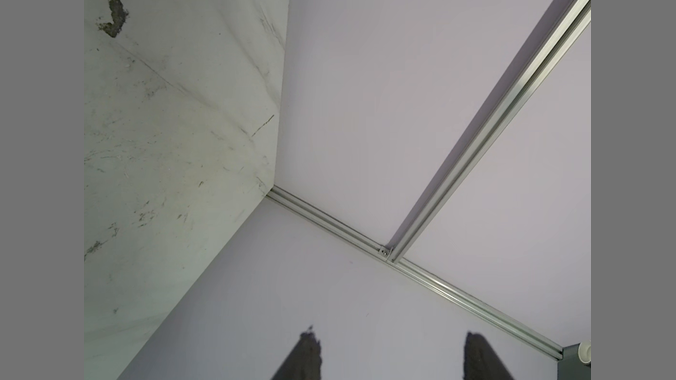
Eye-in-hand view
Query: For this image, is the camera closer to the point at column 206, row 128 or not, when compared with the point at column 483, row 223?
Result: Yes.
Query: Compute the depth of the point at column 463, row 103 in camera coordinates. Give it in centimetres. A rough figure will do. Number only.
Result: 52
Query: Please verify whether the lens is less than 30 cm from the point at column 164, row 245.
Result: No.
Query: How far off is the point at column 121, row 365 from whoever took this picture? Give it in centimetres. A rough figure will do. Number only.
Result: 66
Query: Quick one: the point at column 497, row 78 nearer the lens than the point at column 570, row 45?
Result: No.
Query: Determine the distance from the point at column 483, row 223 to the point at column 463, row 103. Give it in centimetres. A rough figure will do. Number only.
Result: 28
